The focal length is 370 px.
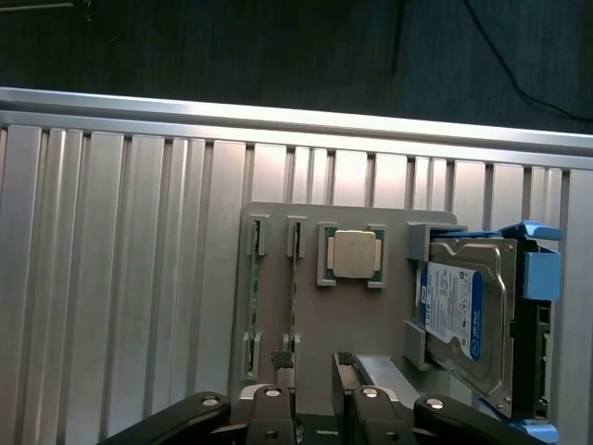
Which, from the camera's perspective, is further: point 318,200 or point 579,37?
point 579,37

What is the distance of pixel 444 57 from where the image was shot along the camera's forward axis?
49.13 inches

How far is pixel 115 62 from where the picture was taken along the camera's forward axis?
3.893 ft

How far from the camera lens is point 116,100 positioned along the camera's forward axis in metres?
0.352

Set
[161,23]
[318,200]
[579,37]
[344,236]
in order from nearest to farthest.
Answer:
[344,236]
[318,200]
[161,23]
[579,37]

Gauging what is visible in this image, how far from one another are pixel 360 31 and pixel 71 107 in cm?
112.9

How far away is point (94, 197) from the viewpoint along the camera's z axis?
1.148 feet

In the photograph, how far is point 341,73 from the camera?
1.225 meters

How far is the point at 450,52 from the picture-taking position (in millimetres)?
1250

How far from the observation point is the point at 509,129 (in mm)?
366

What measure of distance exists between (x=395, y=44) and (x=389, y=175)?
1067 mm

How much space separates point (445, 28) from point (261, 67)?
652 mm

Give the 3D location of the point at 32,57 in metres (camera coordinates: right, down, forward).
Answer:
(-0.856, -0.553, 1.175)

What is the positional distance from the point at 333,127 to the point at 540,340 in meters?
0.247

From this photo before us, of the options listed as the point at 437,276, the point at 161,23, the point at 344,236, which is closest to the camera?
the point at 437,276

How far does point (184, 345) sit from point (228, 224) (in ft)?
0.401

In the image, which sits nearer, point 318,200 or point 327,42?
point 318,200

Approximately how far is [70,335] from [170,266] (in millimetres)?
114

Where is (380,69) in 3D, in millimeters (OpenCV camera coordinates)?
(287, -535, 1233)

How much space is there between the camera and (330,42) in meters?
1.227

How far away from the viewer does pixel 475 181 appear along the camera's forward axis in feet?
1.190

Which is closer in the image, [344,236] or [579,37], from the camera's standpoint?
[344,236]

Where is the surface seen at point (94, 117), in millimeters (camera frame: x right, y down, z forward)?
(-196, -107, 353)
